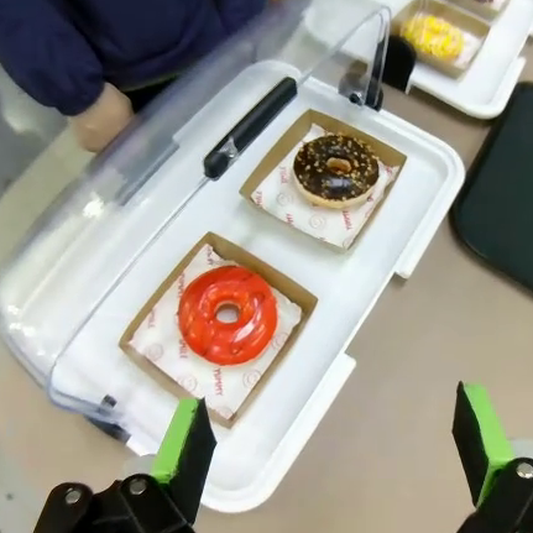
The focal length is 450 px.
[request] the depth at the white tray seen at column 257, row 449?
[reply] 0.375 metres.
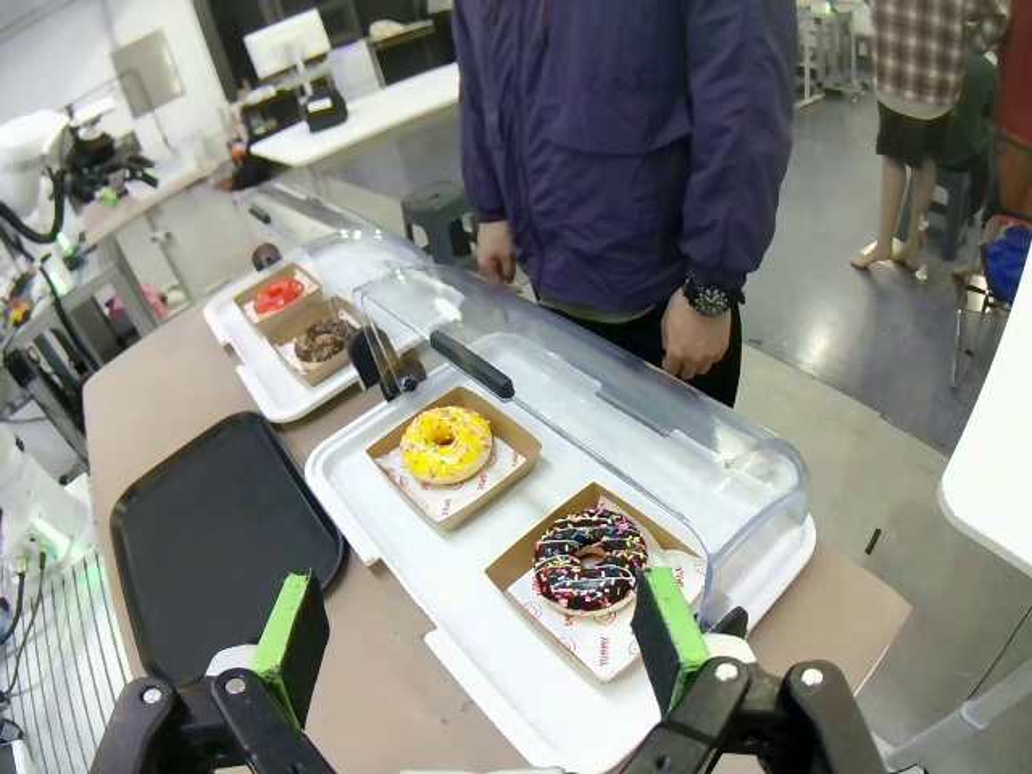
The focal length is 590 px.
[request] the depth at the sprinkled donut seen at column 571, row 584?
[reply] 0.446 metres.
